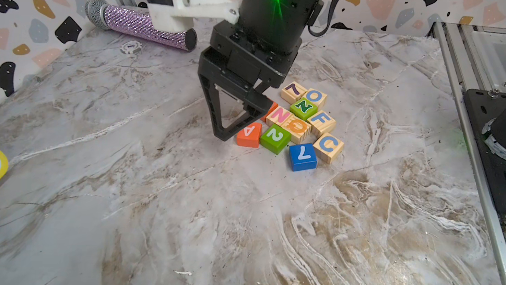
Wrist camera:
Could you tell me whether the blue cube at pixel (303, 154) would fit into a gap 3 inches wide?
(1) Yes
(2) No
1
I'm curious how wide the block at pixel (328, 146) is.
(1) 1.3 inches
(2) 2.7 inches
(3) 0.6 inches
1
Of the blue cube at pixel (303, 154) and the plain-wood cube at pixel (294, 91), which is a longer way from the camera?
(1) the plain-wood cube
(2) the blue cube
1
